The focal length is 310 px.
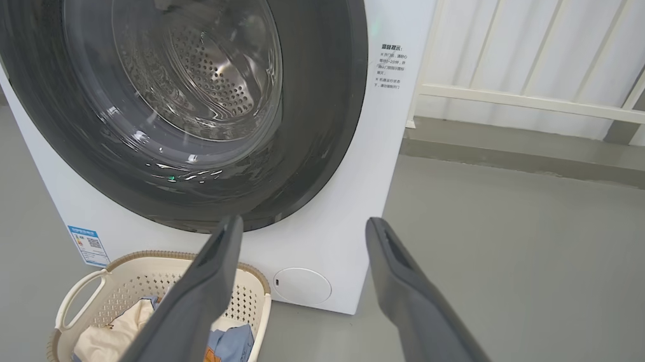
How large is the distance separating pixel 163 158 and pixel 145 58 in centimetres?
14.0

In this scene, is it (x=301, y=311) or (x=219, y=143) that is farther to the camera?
(x=301, y=311)

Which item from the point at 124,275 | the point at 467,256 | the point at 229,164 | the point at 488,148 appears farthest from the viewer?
the point at 488,148

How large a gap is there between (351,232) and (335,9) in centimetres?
30.0

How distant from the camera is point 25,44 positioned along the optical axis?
0.348 meters

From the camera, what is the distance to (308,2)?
0.944 ft

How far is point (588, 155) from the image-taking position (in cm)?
117.1

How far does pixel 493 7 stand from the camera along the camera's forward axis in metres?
1.031

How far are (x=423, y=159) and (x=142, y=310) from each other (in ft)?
3.212

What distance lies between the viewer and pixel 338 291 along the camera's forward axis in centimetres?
54.9

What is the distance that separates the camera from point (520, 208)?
96.4cm

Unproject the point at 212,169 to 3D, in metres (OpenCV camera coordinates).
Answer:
(-0.156, -0.016, 0.436)

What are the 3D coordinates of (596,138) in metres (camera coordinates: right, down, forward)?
(1.056, -0.167, 1.296)

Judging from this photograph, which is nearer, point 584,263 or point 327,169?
point 327,169

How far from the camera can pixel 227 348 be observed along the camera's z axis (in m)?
0.447

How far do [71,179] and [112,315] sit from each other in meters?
0.231

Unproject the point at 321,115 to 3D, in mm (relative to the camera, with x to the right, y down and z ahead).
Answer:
(-2, -70, 339)

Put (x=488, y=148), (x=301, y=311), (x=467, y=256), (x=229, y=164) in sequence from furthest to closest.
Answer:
(x=488, y=148) → (x=467, y=256) → (x=301, y=311) → (x=229, y=164)

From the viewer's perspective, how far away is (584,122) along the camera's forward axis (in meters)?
1.267

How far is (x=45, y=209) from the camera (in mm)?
746

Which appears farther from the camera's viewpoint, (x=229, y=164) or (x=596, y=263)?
(x=596, y=263)

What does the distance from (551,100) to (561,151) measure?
18.6 centimetres
